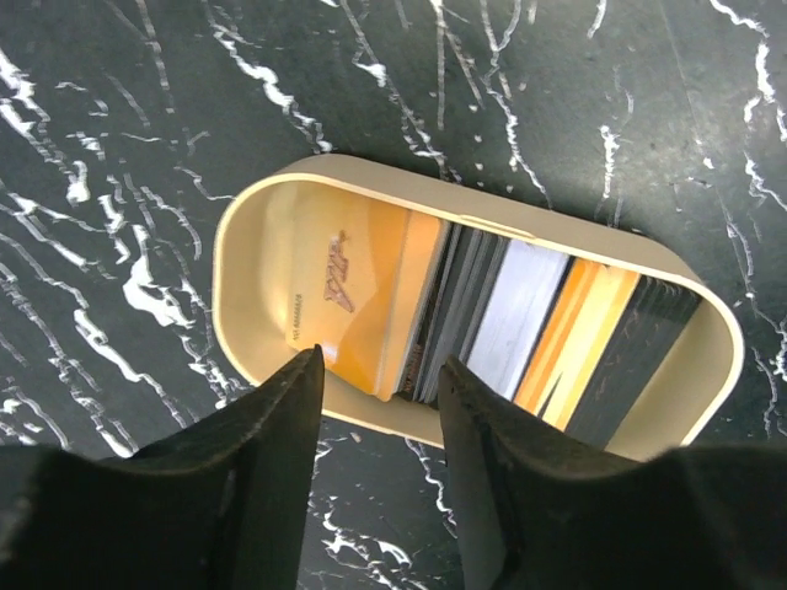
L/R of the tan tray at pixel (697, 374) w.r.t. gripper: right
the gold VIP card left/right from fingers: left 7 millimetres
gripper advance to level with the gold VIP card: 47 millimetres
